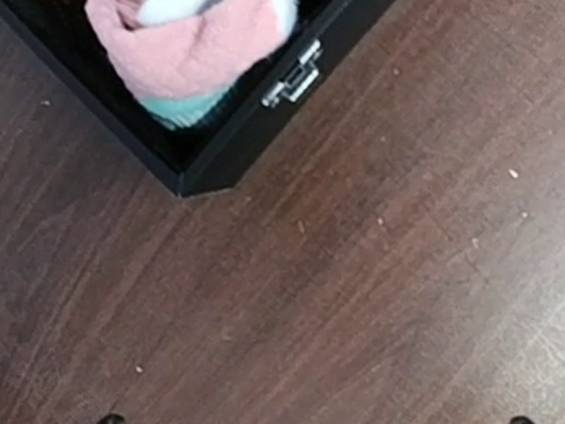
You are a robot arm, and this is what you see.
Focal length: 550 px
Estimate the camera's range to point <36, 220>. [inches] 12 inches
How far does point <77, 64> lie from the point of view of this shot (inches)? 9 inches
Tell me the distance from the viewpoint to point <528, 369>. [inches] 10 inches
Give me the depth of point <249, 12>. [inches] 7 inches
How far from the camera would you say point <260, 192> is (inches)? 11 inches
